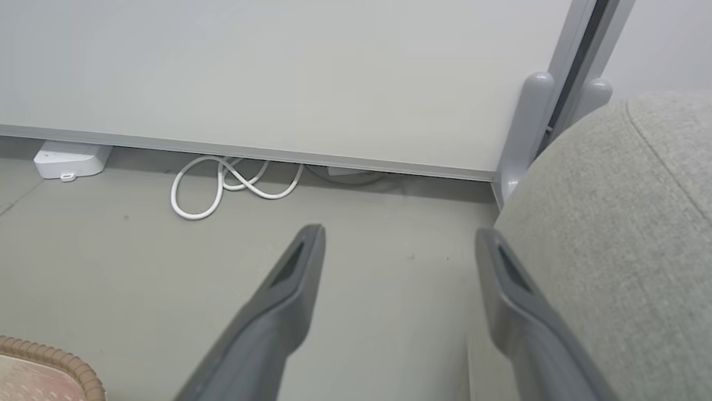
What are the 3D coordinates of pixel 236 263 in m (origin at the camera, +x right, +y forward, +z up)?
(-0.162, 0.540, -0.087)

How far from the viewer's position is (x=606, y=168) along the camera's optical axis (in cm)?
18.2

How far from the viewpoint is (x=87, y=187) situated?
65.7cm

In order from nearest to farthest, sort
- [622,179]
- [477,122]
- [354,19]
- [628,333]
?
[628,333] → [622,179] → [354,19] → [477,122]

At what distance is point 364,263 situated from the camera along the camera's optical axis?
54.4 centimetres

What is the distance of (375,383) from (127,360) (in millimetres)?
272

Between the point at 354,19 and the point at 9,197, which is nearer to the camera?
the point at 354,19

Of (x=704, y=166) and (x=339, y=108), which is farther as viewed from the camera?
(x=339, y=108)

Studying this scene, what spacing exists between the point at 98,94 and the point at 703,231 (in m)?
0.697

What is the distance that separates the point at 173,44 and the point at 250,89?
105mm

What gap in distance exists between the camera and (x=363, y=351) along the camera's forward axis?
1.447 feet

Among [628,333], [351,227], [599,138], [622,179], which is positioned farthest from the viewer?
[351,227]

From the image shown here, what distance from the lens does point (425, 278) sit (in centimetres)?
52.3

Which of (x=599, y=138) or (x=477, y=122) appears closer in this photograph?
(x=599, y=138)

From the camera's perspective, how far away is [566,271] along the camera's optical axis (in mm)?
173

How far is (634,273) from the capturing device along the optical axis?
136mm

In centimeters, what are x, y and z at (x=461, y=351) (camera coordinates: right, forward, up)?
(12.6, 43.9, -18.2)

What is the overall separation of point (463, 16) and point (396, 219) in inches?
12.02

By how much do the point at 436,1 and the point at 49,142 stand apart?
2.189 feet

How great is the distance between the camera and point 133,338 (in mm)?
455

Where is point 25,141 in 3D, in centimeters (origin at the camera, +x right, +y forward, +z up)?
(-60.2, 75.3, 10.6)

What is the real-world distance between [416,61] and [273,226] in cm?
31.6

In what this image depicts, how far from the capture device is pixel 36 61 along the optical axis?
566 millimetres
